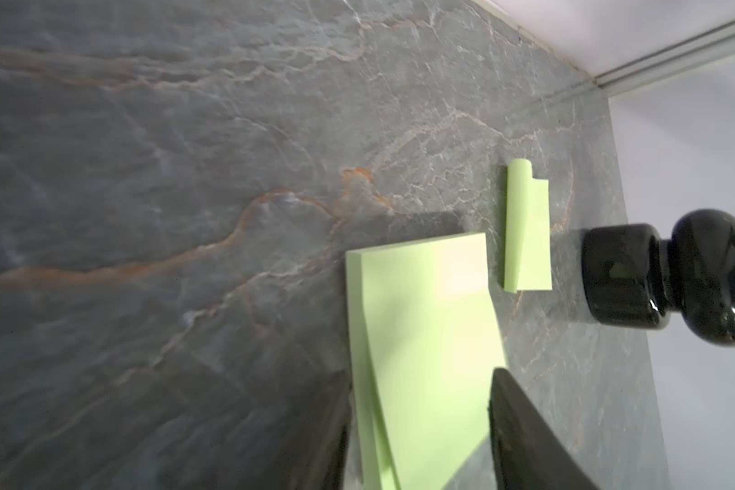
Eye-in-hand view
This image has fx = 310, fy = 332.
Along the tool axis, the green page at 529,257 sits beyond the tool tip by 84 mm.
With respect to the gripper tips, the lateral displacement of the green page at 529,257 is 66 mm right.
